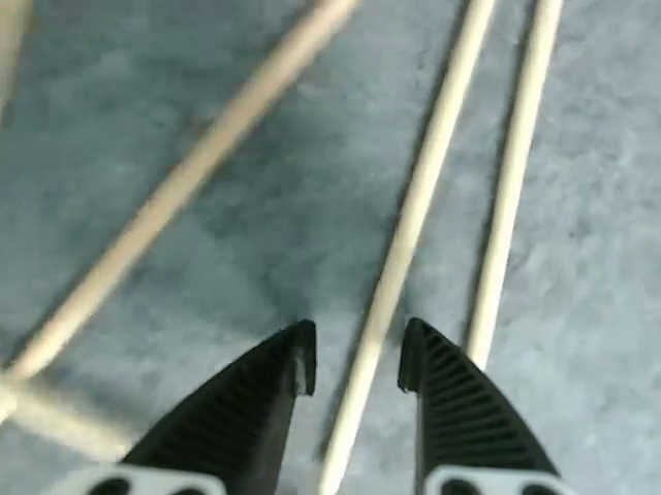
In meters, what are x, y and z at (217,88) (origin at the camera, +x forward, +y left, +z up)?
(0.113, 0.030, 0.039)

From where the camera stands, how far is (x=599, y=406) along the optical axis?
140 millimetres

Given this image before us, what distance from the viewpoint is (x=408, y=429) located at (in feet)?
0.431

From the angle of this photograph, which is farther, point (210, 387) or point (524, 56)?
point (524, 56)

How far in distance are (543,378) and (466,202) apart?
0.057 metres

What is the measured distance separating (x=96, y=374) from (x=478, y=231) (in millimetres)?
105

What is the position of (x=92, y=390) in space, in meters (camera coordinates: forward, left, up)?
(0.116, 0.062, -0.035)

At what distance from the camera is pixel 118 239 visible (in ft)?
0.374

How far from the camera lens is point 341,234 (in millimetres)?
122

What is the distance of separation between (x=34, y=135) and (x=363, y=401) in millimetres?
105

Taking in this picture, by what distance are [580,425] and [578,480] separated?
18 mm

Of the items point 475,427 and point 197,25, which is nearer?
point 475,427

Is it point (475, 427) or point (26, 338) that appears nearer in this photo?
point (475, 427)

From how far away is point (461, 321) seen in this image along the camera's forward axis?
0.130 m

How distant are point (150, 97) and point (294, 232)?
4.7 centimetres

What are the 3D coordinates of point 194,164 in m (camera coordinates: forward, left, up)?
(0.115, 0.036, 0.021)

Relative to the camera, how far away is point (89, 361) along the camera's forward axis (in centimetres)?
11.6

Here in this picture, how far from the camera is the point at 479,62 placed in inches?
4.81

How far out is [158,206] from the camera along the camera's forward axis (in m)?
0.114

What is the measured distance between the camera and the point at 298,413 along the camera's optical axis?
126mm

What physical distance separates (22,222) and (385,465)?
113 mm
